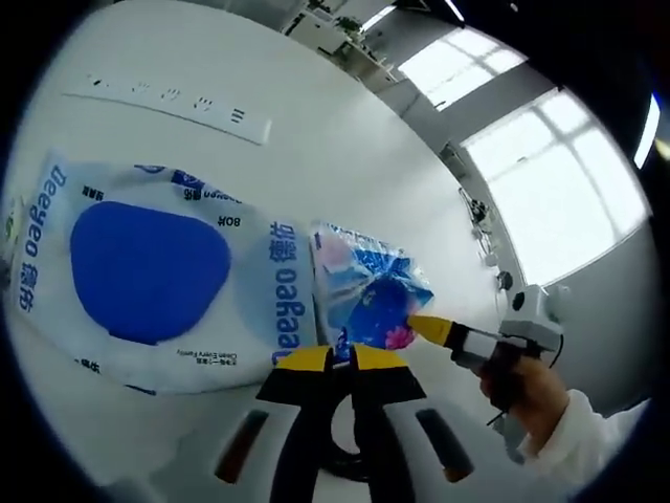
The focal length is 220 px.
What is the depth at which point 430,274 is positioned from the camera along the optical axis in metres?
0.339

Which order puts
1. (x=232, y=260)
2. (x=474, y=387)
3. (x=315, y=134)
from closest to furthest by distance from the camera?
(x=232, y=260) → (x=315, y=134) → (x=474, y=387)

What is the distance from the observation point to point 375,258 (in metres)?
0.195

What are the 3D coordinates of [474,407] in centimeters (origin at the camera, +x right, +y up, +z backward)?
(27.0, -32.3, -30.3)

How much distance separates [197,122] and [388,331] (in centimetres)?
26.1

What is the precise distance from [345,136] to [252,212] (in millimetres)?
261

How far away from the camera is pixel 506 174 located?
66.78 inches

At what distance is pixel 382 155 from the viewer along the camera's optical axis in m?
0.403

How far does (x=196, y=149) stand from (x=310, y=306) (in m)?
0.155

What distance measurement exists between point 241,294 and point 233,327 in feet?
0.062

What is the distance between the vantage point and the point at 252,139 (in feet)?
0.616

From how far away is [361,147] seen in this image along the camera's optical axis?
351 mm

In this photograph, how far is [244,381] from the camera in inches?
3.62

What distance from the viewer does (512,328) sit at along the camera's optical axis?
0.602 ft

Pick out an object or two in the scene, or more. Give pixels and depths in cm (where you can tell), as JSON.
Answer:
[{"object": "black cable coil", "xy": [340, 435]}, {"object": "flat white-and-blue package", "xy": [147, 267]}, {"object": "blue plastic pack", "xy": [366, 299], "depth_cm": 17.2}, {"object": "white table", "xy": [314, 136], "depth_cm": 26.5}, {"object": "white power strip", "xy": [168, 100]}]

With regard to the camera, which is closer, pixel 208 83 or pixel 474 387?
pixel 208 83

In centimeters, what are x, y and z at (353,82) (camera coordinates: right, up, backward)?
(3.5, 54.1, -57.0)

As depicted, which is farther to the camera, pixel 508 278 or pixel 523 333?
pixel 508 278
